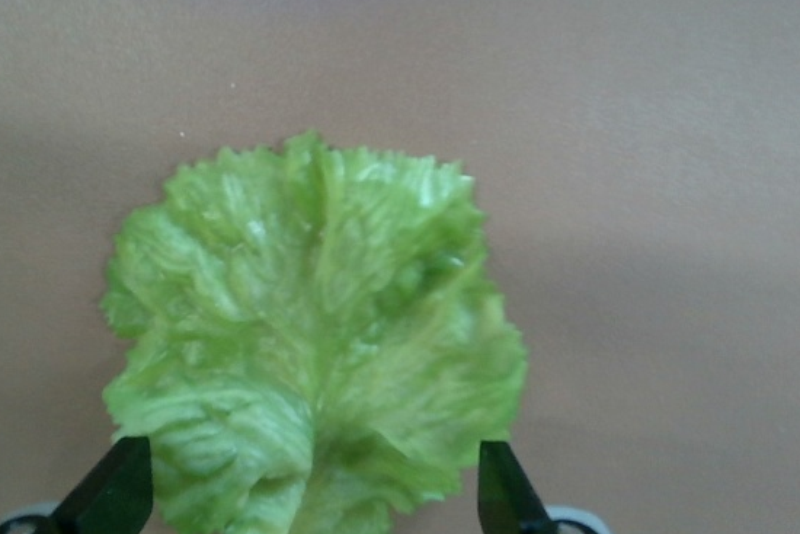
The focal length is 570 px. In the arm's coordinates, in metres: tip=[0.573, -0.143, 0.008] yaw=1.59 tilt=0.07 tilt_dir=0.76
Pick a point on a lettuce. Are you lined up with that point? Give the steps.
Lettuce: pixel (310, 364)
Going straight down, the gripper lands at: (319, 453)
Gap right in the picture ≈ -0.002 m
Gap up in the picture ≈ 0.026 m
Picture right, in the arm's axes = (cos(yaw), sin(yaw)) = (cos(1.59), sin(1.59)) = (-0.019, 1.000)
Picture up, in the arm's axes = (-sin(yaw), cos(yaw)) = (-1.000, -0.019)
Move = gap right × picture right + gap up × picture up = -0.002 × (-0.019, 1.000) + 0.026 × (-1.000, -0.019) = (-0.026, -0.002) m
Target = tip + move = (0.573, -0.143) + (-0.026, -0.002) = (0.547, -0.145) m
Distance to move = √((-0.026)² + (-0.002)²) = 0.026 m
Lined up (within 0.02 m)? 0.026 ≥ 0.02, so no
